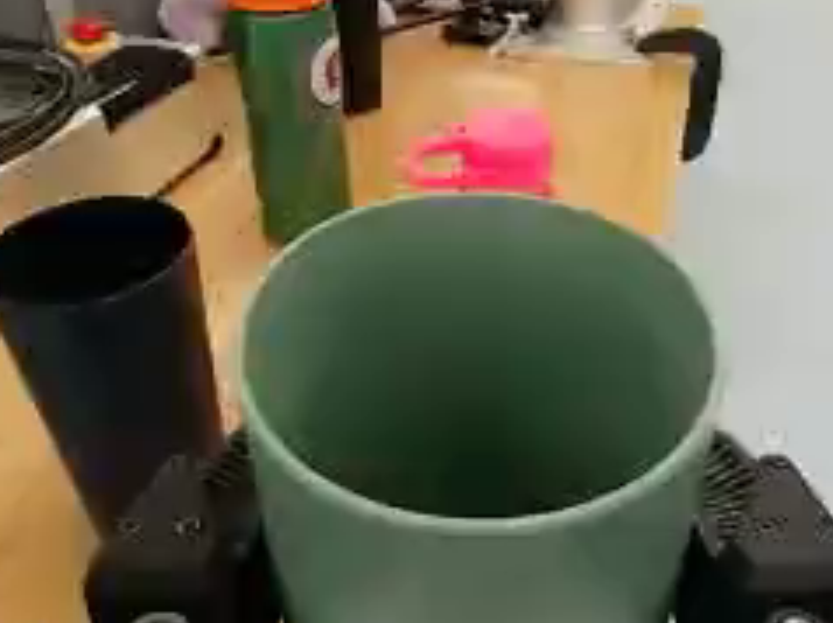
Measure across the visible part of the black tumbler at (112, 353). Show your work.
Physical size ~ 7.7 cm
Edges: (28, 391), (204, 313)
Size in the image = sqrt((204 - 28)**2 + (391 - 313)**2) = 193 px
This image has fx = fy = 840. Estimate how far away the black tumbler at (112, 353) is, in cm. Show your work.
Depth = focal length * physical size / size in the image = 840 * 7.7 / 193 = 33.5 cm
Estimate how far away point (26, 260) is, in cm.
37.4
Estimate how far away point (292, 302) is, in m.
0.14
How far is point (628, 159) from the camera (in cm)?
78.9
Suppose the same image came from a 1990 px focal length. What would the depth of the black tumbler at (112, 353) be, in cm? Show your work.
Depth = focal length * physical size / size in the image = 1990 * 7.7 / 193 = 79.4 cm
